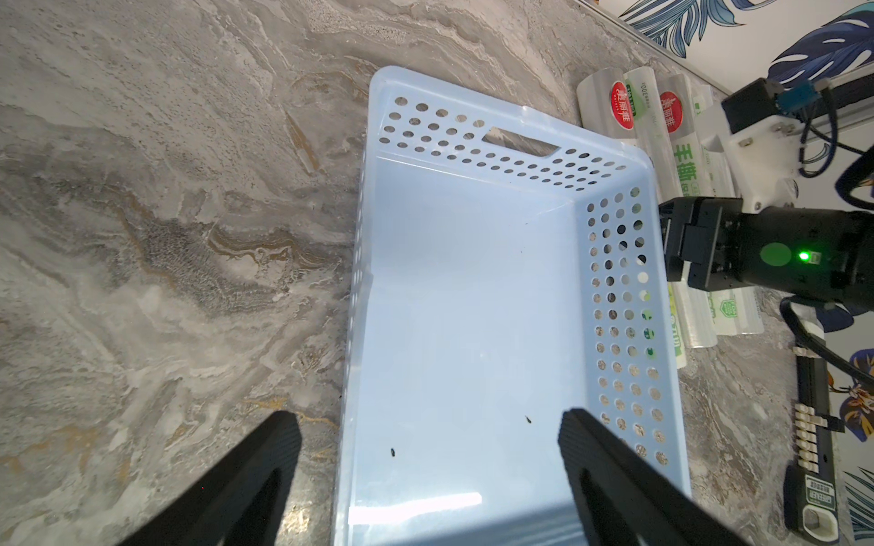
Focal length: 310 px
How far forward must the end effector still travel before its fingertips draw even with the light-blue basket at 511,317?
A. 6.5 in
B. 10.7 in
A
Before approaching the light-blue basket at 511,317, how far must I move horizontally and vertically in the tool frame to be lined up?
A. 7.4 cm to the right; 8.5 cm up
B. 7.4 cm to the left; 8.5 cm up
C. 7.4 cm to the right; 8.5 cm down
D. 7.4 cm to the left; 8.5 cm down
C
